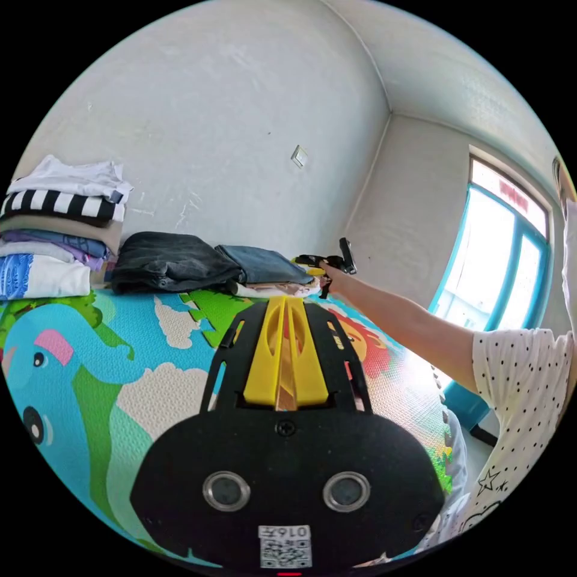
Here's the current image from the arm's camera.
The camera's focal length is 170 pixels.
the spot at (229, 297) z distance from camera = 50.6 cm
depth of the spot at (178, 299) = 37.3 cm
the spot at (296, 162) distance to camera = 86.6 cm
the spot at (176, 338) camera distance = 26.0 cm
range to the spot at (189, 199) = 57.6 cm
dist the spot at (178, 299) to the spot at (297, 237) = 101.8 cm
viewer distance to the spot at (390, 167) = 144.9 cm
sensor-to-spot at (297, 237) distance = 123.0 cm
